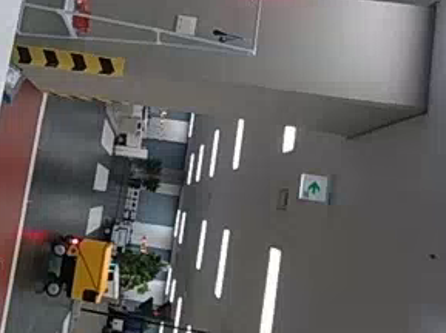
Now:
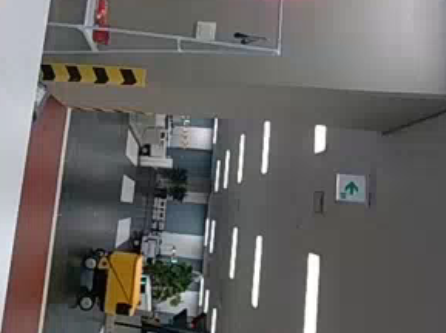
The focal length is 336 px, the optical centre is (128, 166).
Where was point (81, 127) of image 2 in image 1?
[56, 113]
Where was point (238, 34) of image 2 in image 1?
[217, 31]
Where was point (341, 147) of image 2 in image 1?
[308, 148]
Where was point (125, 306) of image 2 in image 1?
[92, 293]
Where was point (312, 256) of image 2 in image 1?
[273, 250]
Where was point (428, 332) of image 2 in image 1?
[369, 322]
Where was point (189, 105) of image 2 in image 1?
[167, 99]
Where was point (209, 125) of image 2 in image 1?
[185, 118]
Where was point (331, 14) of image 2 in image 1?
[306, 19]
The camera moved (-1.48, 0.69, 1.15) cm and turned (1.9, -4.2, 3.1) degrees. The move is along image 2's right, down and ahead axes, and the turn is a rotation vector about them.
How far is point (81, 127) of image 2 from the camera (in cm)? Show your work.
In image 1: (56, 113)
Lens distortion: small
With the camera's turn undone = (56, 113) rotated by (-1.9, 4.2, -3.1) degrees = (79, 128)
Shift in x = 79 - 81 = -2 px, too small to triangulate
Depth by eye ≈ 370.2 cm
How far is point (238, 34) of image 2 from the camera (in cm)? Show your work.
In image 1: (217, 31)
Lens distortion: small
With the camera's turn undone = (217, 31) rotated by (-1.9, 4.2, -3.1) degrees = (235, 36)
Shift in x = 235 - 238 = -3 px, too small to triangulate
Depth by eye ≈ 207.6 cm
